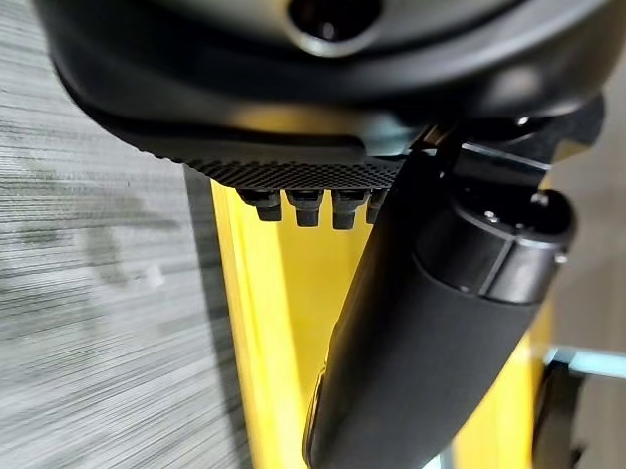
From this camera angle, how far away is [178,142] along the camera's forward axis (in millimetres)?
66

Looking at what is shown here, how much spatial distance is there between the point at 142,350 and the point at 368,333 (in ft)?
2.21

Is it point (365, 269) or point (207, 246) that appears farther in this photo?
point (207, 246)

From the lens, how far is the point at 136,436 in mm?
596

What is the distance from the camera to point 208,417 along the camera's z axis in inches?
27.70

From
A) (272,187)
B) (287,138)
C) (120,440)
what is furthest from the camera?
(120,440)

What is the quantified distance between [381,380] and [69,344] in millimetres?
646

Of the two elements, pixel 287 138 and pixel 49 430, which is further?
pixel 49 430

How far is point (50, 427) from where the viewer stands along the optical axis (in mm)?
505

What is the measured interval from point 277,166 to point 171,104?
3.1 cm

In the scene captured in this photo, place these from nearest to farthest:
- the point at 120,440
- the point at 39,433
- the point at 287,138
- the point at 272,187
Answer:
the point at 287,138 < the point at 272,187 < the point at 39,433 < the point at 120,440

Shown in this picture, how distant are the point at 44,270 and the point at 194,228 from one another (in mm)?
257

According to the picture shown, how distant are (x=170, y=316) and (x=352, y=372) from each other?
665 millimetres

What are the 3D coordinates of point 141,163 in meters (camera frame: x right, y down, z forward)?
(-0.329, -0.134, 0.612)

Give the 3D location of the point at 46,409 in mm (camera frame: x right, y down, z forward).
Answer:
(-438, 289, 503)

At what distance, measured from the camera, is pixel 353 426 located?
0.259 ft

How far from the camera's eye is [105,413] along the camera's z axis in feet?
1.84

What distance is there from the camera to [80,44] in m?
0.05

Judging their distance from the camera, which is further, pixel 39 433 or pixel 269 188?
pixel 39 433

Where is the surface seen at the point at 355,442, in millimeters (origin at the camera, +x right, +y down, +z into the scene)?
(12, 58, 80)

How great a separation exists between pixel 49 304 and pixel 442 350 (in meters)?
0.65

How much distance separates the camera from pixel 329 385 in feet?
0.28

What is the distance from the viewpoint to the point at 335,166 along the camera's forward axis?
0.08m
